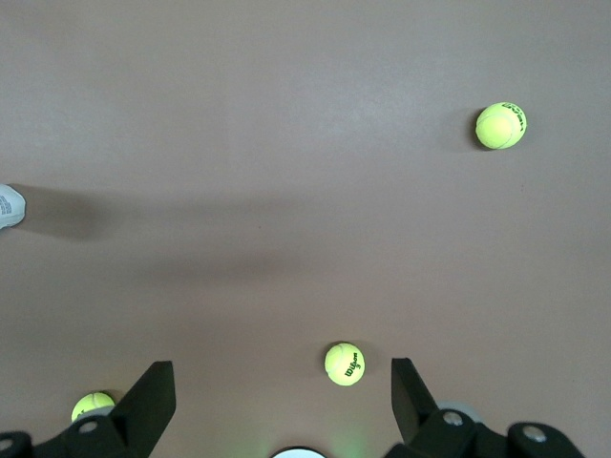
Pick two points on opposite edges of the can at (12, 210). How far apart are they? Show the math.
Real size ≈ 6.1 cm
Endpoints: (12, 188), (12, 226)
Apparent size = 226 - 188 = 38 px
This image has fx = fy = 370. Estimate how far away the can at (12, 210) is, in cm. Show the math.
Distance = focal length × real size / apparent size = 370 × 6.1 / 38 = 59.4 cm
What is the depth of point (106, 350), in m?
0.67
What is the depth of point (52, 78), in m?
0.56
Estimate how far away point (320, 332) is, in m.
0.66
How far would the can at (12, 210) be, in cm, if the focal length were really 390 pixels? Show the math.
Distance = focal length × real size / apparent size = 390 × 6.1 / 38 = 62.6 cm
